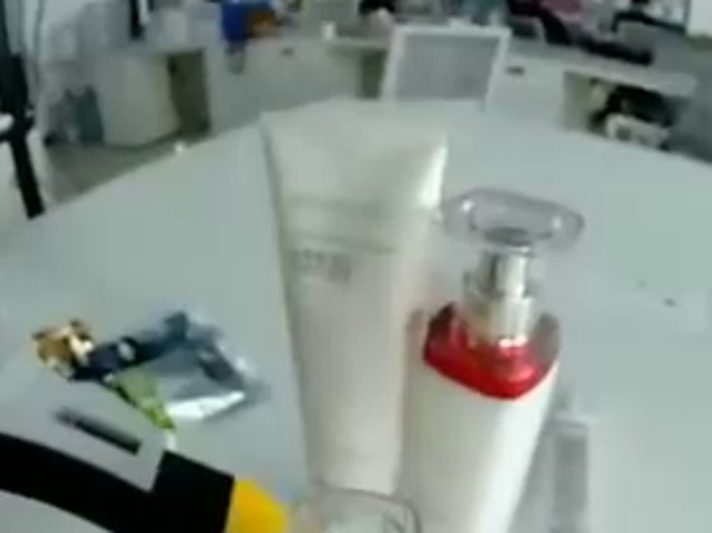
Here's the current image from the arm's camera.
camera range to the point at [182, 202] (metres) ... 0.622
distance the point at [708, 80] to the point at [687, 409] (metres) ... 1.996
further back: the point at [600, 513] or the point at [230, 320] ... point at [230, 320]
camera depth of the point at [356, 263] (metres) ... 0.168
